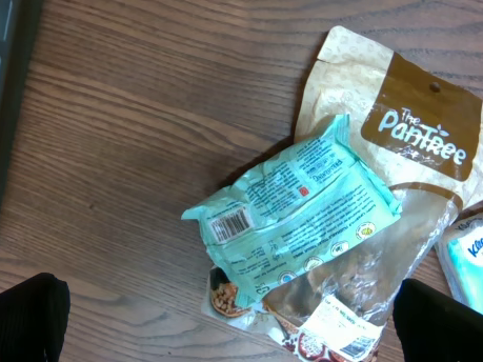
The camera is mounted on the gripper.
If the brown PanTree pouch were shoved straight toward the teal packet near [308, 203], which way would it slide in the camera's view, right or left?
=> left
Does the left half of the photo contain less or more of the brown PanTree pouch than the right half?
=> less
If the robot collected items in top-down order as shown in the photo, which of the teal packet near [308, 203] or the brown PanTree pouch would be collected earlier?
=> the brown PanTree pouch
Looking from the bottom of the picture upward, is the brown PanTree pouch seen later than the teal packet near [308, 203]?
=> yes
